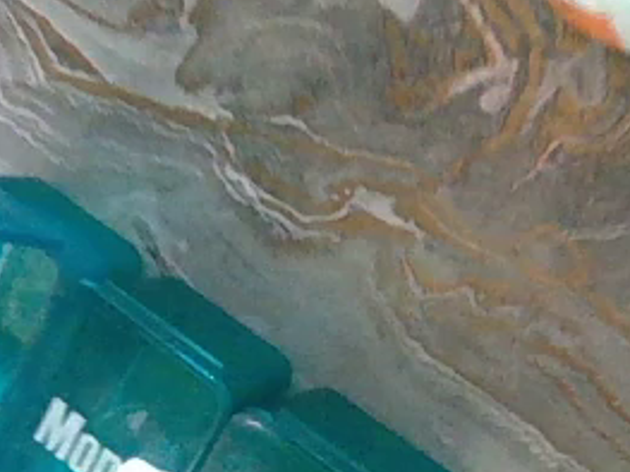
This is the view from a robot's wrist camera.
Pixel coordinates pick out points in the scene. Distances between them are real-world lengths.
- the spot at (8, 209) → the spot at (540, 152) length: 7.0 cm.
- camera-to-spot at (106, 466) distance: 12.1 cm.
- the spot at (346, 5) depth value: 13.2 cm.
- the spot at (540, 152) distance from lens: 12.2 cm.
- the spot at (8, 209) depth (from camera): 12.5 cm.
